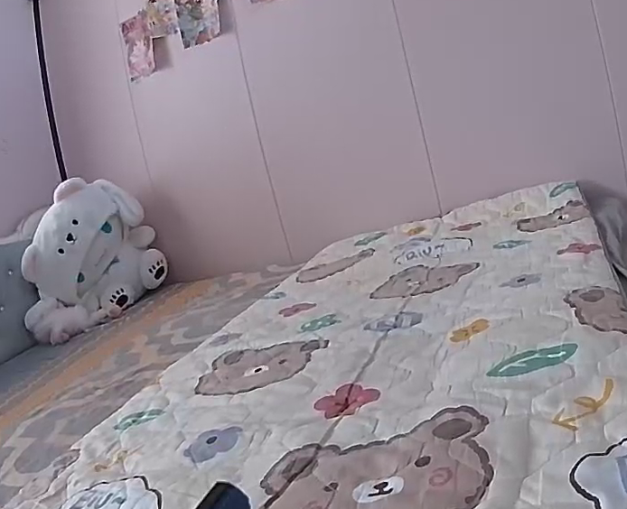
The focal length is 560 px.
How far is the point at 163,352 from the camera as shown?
1.362 m

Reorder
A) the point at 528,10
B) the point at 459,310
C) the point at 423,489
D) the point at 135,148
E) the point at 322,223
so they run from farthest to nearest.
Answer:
the point at 135,148, the point at 322,223, the point at 528,10, the point at 459,310, the point at 423,489

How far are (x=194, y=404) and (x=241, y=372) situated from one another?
0.110 metres

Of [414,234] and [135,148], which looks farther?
[135,148]

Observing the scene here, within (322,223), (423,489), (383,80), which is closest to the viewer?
(423,489)

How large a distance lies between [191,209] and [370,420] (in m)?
1.801

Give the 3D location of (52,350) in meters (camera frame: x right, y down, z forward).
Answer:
(-1.000, 0.312, 1.902)

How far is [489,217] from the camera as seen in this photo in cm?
155.3

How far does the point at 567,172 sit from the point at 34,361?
1924 mm

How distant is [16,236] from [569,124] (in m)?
2.182

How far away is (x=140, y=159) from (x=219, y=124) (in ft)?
1.520

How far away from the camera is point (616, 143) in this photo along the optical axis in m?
1.450

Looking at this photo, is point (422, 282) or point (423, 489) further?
point (422, 282)

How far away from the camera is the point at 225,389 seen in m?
0.859

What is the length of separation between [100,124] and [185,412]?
1967 millimetres

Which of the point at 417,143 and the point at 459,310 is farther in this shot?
the point at 417,143

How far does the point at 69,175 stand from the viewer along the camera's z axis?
2.592 meters

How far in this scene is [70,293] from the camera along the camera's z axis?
2.130 metres

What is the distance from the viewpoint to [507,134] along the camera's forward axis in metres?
1.608

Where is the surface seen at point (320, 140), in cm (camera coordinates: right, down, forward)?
(1.2, -39.4, 191.2)

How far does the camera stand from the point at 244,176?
2.097 m

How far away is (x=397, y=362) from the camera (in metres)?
0.738

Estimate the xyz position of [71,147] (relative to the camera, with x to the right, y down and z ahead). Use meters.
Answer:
(-1.222, -0.541, 2.536)
